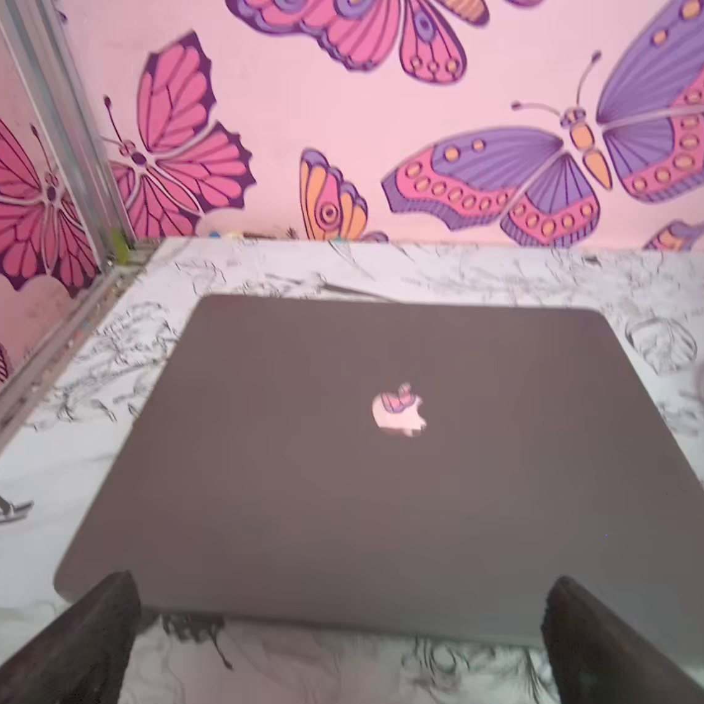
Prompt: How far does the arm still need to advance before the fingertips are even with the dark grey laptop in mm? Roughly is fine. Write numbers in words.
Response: one hundred fifteen millimetres

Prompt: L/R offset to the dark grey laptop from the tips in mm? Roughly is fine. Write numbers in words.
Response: right thirty-five millimetres

